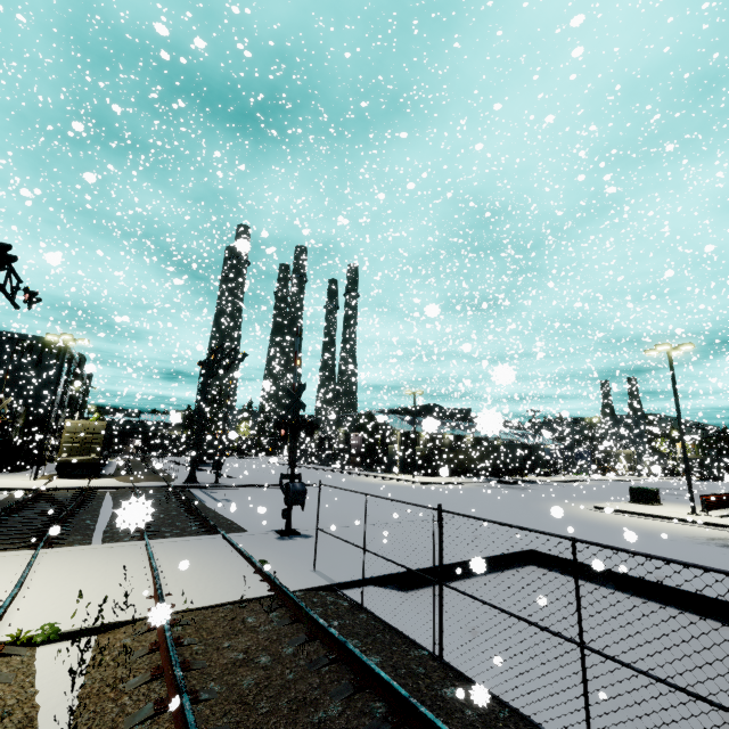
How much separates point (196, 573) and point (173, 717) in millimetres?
4742

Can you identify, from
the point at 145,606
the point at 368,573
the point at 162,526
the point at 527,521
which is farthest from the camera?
the point at 527,521

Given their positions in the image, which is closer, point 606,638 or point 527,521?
point 606,638

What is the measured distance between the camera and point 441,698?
4.32m

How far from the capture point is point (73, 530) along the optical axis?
12203 millimetres

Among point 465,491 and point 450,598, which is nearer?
point 450,598

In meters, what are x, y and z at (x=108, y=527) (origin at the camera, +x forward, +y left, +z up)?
(13.02, 9.14, -5.84)

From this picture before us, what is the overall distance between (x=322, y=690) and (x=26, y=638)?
470 cm

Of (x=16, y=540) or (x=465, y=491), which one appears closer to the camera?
(x=16, y=540)

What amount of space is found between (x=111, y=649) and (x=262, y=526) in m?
9.41

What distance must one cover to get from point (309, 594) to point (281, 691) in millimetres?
3100

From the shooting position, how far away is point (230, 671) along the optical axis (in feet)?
15.5

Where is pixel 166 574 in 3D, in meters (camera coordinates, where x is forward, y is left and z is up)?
(7.98, 4.33, -4.60)

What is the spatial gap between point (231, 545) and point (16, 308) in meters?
13.0

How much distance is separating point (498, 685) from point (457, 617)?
2.69 m

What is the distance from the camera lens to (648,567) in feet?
33.0

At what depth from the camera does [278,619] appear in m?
6.24

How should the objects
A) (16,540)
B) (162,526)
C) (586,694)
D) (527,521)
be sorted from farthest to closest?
(527,521), (162,526), (16,540), (586,694)

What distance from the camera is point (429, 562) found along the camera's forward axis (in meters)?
9.73

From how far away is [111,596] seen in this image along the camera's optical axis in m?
6.77

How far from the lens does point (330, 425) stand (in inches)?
2370

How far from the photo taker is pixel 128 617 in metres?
5.96

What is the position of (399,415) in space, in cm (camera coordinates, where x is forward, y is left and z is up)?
(5316, -507, -739)
